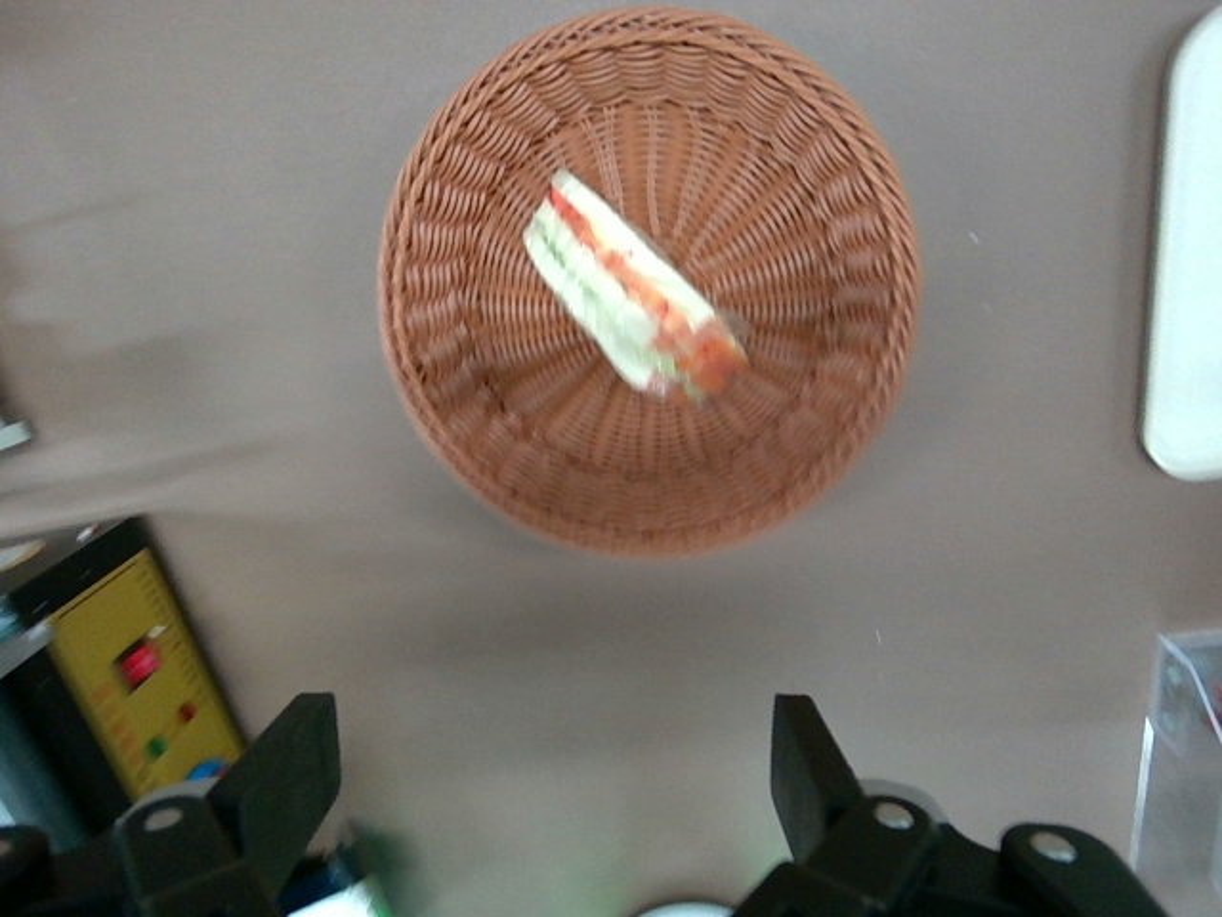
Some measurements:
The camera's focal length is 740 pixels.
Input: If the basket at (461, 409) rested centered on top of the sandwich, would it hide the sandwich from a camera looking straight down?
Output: yes
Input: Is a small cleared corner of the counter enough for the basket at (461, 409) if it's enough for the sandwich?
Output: no
